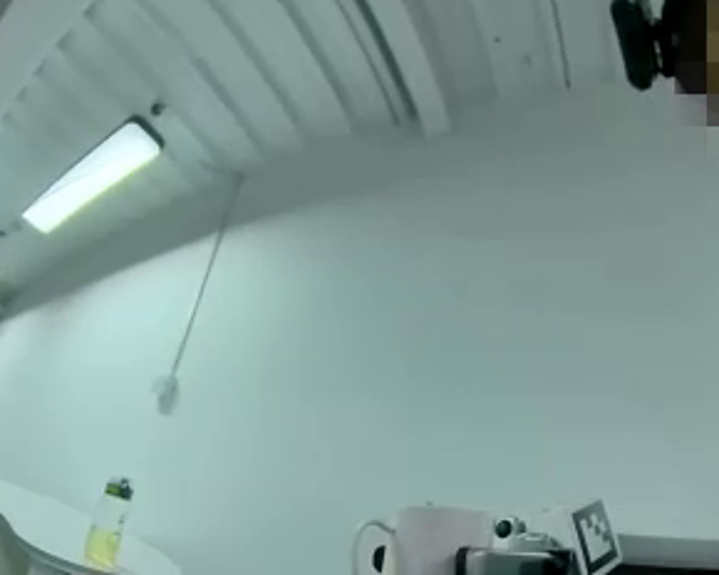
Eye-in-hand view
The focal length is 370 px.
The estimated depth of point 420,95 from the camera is 1.46 meters.
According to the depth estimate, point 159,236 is 2.05 meters from the camera.
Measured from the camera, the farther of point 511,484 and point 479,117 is point 479,117.
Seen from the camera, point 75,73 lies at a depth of 1.47 meters.
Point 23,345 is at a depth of 2.14 meters.
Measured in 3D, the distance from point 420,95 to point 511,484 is 1.29 meters.
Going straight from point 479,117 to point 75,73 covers 1.81 meters.
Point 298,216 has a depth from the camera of 1.61 meters.
